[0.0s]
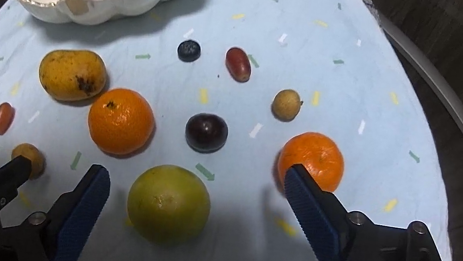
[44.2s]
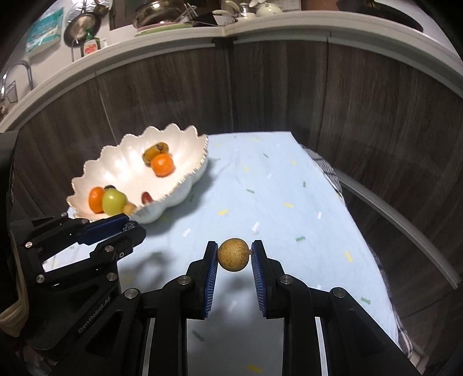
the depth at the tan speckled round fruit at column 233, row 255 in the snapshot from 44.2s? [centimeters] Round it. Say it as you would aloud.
Eleven centimetres
